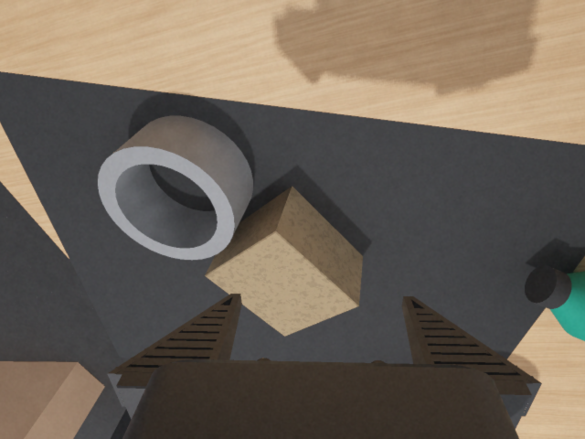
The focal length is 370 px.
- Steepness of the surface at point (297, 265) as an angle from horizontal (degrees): 0
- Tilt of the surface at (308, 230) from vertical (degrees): 0
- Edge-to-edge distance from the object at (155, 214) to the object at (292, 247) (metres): 0.006
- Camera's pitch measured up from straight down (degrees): 41
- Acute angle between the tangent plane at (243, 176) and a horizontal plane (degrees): 90
